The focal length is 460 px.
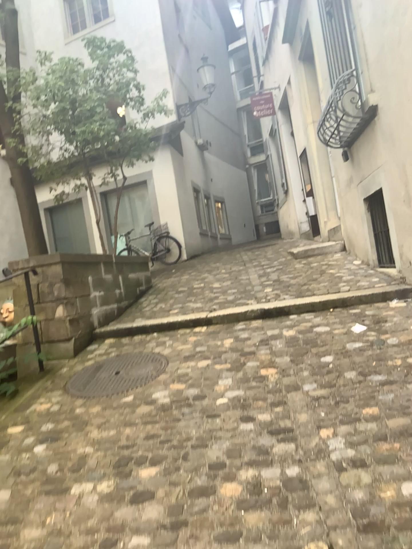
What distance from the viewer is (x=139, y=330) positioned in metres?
4.09

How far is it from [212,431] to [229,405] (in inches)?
9.7

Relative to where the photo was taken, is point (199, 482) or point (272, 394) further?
point (272, 394)

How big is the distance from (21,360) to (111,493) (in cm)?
187

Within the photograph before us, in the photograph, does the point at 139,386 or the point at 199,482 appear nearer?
the point at 199,482

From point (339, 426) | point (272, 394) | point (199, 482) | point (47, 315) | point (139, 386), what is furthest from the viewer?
point (47, 315)

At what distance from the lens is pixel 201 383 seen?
2.79 m

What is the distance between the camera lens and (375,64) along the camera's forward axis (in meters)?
3.64

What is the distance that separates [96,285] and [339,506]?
319 cm

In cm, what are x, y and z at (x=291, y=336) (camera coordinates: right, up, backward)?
(63, -49, -331)

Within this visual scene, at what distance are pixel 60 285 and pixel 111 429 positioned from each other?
1.81 meters

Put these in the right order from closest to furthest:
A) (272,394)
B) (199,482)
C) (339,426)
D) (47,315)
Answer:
1. (199,482)
2. (339,426)
3. (272,394)
4. (47,315)

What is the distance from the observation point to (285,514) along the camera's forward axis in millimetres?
1658

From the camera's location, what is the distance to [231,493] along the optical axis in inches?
71.1

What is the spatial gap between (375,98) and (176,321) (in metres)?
2.56

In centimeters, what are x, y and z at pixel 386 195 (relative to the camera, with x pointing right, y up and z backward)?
(156, 63, -394)

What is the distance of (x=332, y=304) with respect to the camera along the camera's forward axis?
381cm

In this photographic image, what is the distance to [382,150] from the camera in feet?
12.8

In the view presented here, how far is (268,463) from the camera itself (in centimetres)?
196

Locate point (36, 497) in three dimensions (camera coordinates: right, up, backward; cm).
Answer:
(-72, -98, -196)

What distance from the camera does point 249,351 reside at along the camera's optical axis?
10.4 ft

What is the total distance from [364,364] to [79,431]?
5.41 feet
